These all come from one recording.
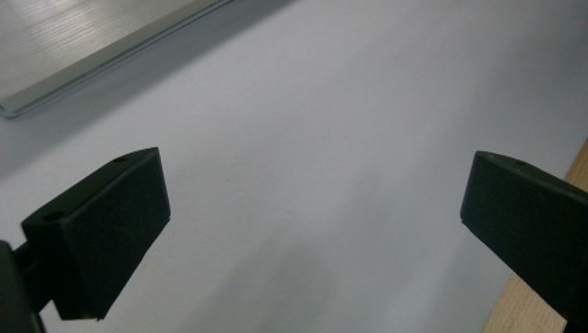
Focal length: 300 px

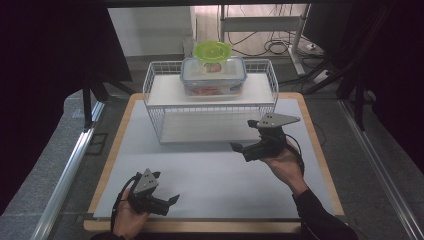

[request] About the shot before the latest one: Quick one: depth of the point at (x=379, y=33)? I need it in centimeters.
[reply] I'd say 23.6 cm.
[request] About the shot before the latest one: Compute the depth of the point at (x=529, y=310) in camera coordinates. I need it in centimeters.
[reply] Approximately 12.7 cm.
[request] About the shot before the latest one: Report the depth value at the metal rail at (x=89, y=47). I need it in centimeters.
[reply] About 20.3 cm.
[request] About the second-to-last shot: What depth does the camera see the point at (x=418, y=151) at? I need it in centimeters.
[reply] That's 17.4 cm.
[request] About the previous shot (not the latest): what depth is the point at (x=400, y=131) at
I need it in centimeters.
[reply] I'd estimate 18.2 cm.
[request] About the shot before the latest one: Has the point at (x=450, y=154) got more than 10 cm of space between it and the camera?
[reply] Yes
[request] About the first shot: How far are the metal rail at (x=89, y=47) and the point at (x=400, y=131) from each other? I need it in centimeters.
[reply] roughly 21.3 cm
